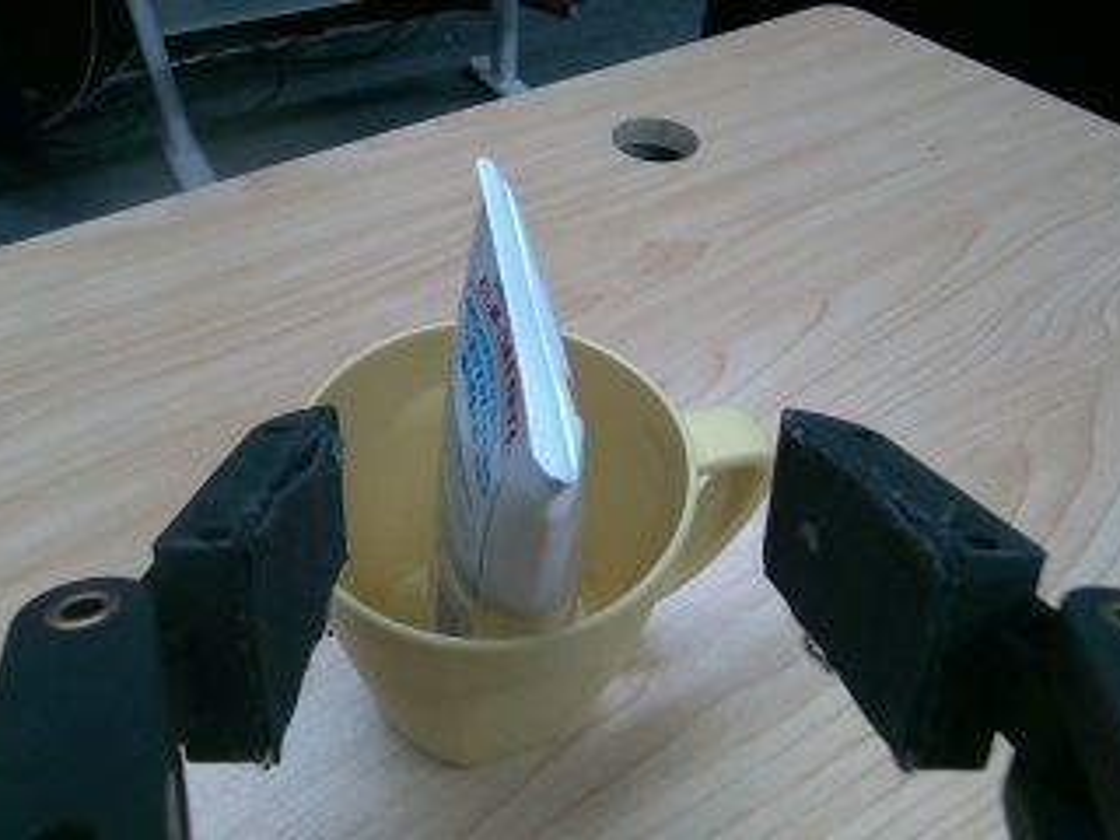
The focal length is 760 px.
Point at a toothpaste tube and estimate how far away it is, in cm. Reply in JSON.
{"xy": [512, 421], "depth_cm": 10.0}
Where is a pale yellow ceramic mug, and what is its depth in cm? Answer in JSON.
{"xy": [484, 698], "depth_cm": 15.5}
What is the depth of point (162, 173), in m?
1.53
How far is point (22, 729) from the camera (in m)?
0.05
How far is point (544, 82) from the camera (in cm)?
181.4
